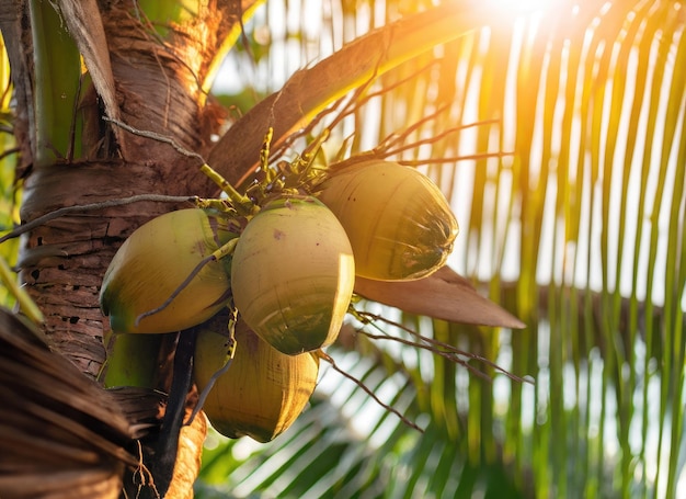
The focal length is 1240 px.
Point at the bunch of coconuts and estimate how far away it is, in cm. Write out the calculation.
Pixel: (271, 285)
Edge pixels: (106, 371), (445, 200)
Span in pixels = sqrt((445 - 106)^2 + (371 - 200)^2) = 380 px
Real span ≈ 50.5 cm
Distance from the camera = focal length * real span / span in pixels = 1240 * 50.5 / 380 = 164.8 cm
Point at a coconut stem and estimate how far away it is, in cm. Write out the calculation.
Pixel: (230, 192)
Edge pixels: (203, 165), (253, 214)
Span in pixels = sqrt((253 - 203)^2 + (214 - 165)^2) = 70 px
Real span ≈ 9.8 cm
Distance from the camera = focal length * real span / span in pixels = 1240 * 9.8 / 70 = 173.6 cm
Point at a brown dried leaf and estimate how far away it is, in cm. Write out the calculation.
Pixel: (438, 299)
Edge pixels: (355, 282), (524, 324)
Span in pixels = sqrt((524 - 355)^2 + (324 - 282)^2) = 174 px
Real span ≈ 26.5 cm
Distance from the camera = focal length * real span / span in pixels = 1240 * 26.5 / 174 = 188.9 cm
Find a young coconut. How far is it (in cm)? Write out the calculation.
Pixel: (294, 274)
Edge pixels: (292, 196), (295, 353)
Span in pixels = sqrt((295 - 292)^2 + (353 - 196)^2) = 157 px
Real span ≈ 19.8 cm
Distance from the camera = focal length * real span / span in pixels = 1240 * 19.8 / 157 = 156.4 cm
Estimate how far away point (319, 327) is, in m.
1.564
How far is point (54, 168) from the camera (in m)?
1.830
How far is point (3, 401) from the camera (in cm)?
130.3
